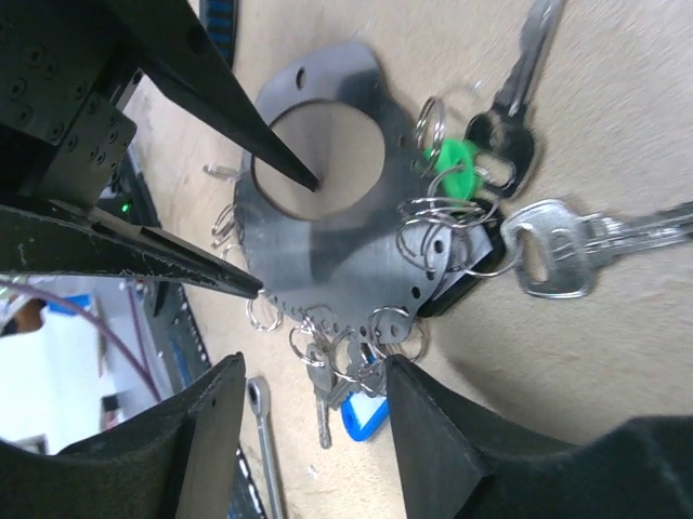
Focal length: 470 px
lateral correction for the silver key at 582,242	right: 6.5 cm
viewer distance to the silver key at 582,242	11.3 cm
